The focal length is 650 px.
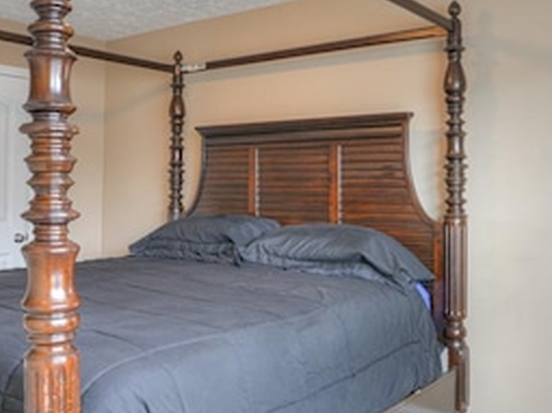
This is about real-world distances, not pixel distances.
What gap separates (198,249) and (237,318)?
1575mm

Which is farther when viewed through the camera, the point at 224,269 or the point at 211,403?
the point at 224,269

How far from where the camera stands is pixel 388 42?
3.20 metres

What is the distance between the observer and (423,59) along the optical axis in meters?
3.37

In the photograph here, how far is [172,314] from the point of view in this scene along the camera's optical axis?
2.16 meters

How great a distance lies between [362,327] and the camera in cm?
244

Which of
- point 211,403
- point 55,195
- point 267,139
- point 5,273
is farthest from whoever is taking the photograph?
point 267,139

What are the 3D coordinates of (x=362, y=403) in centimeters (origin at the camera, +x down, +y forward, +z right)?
(70, 235, 31)

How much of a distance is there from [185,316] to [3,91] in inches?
114

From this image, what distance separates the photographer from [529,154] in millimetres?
3045

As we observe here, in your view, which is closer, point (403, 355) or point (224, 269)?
point (403, 355)

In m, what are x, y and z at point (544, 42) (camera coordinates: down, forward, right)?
(-0.77, 2.99, 1.26)

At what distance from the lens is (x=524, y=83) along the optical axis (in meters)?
3.05

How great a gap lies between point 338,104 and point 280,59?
427mm

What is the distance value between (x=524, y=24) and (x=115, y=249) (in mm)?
3280

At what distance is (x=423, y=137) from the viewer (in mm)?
3366

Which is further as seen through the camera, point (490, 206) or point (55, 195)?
point (490, 206)

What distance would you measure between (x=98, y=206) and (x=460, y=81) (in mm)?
3078

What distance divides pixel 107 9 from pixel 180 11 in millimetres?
463

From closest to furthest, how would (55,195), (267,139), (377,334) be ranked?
1. (55,195)
2. (377,334)
3. (267,139)

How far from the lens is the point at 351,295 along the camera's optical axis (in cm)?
257

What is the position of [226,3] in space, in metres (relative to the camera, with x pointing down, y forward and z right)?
(-1.26, 3.95, -0.31)

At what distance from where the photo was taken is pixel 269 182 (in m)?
3.88
